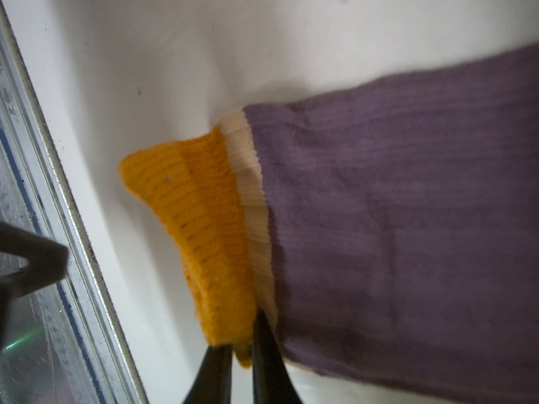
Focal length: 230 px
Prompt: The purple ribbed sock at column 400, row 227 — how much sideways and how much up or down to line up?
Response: 4.4cm right and 5.3cm up should do it.

